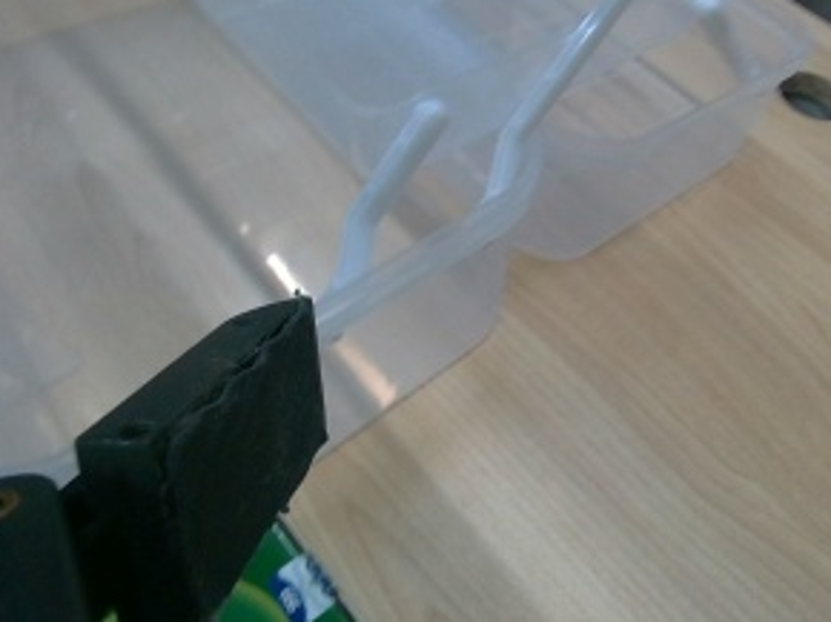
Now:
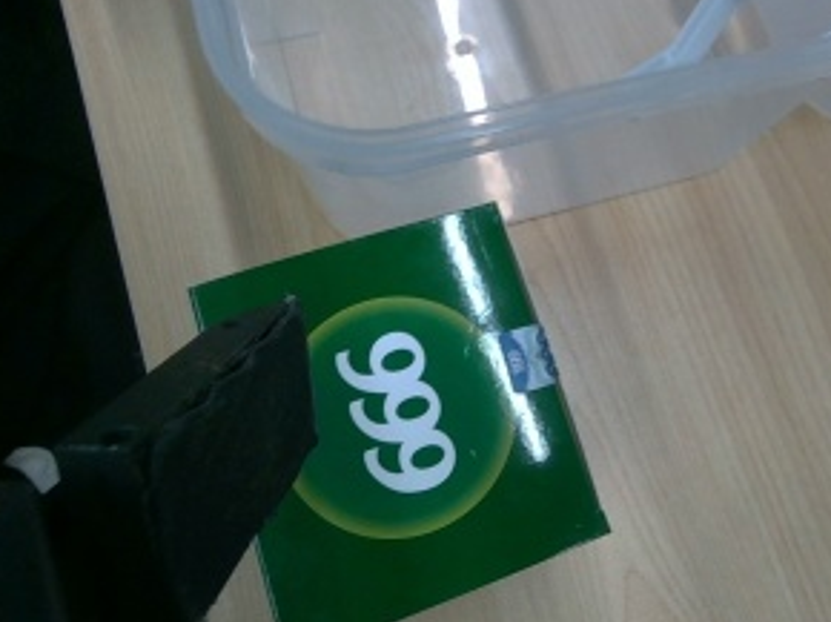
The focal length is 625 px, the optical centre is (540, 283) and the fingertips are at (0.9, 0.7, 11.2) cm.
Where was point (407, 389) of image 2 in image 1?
out of view
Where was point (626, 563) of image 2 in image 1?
out of view
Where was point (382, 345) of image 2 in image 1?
out of view
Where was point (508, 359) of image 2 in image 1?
[282, 599]
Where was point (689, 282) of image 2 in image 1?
[498, 443]
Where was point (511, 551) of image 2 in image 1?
out of view
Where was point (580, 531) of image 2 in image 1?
out of view
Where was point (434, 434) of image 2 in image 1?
out of view
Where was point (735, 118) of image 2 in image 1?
[458, 293]
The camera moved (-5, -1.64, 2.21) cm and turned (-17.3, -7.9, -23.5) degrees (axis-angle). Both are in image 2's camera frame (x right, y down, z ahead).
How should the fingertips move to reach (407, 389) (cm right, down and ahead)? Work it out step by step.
Same point in image 1: out of view, so can't triangulate
Depth ≈ 14.4 cm
Right of the camera = (x − centre x) × depth ÷ focal length = (407 − 540) × 14.4 ÷ 625 = -3.1 cm
Down from the camera = (y − centre y) × depth ÷ focal length = (389 − 283) × 14.4 ÷ 625 = 2.4 cm
From the fingertips = (right, down, depth) − fingertips = (-3.1, 2.4, 14.4) − (0.9, 0.7, 11.2) = (-4.0, 1.7, 3.2) cm
Between the fingers? no
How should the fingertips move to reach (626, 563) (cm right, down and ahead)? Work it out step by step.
Same point in image 1: out of view, so can't triangulate
Depth ≈ 22.2 cm
Right of the camera = (x − centre x) × depth ÷ focal length = (626 − 540) × 22.2 ÷ 625 = 3.1 cm
Down from the camera = (y − centre y) × depth ÷ focal length = (563 − 283) × 22.2 ÷ 625 = 9.9 cm
From the fingertips = (right, down, depth) − fingertips = (3.1, 9.9, 22.2) − (0.9, 0.7, 11.2) = (2.2, 9.2, 11.0) cm
Between the fingers? no
